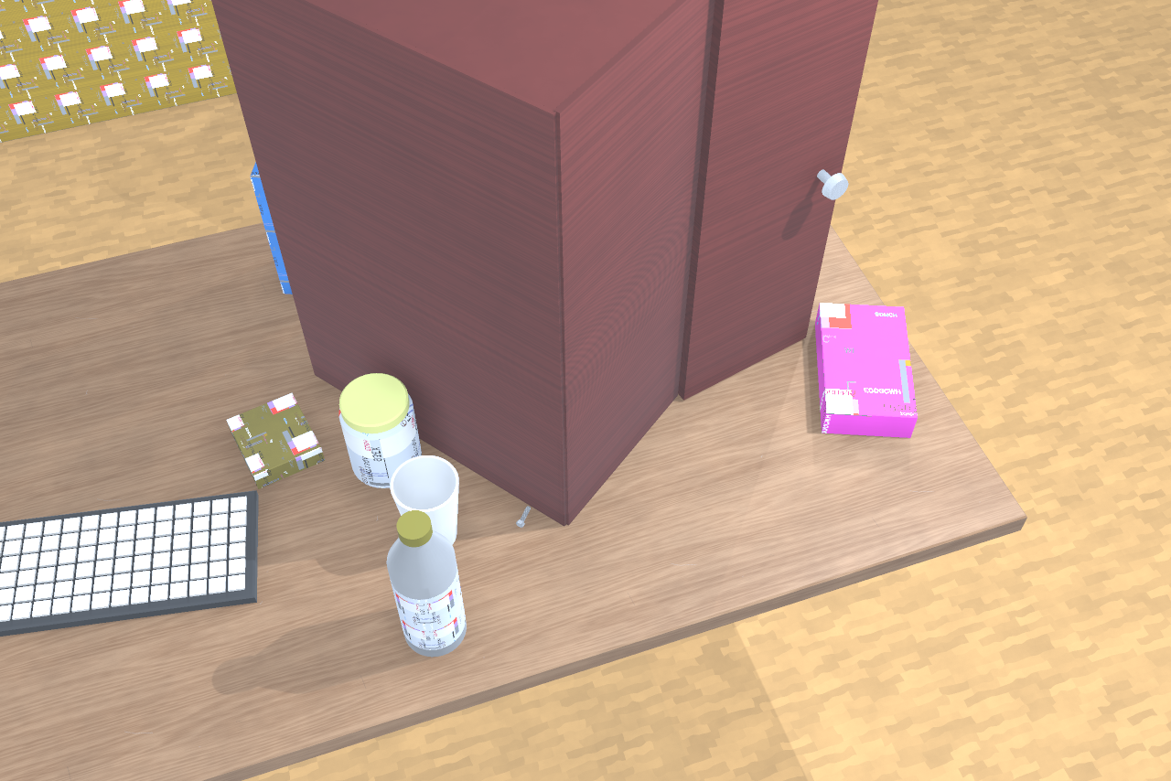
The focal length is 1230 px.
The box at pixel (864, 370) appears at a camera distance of 1.37 m.
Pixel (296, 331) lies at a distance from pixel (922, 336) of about 1.32 m.
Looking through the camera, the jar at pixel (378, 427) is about 1.24 m away.
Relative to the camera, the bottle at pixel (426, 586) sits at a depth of 1.09 m.
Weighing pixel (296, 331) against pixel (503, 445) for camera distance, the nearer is pixel (503, 445).
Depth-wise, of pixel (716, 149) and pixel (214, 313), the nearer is pixel (716, 149).
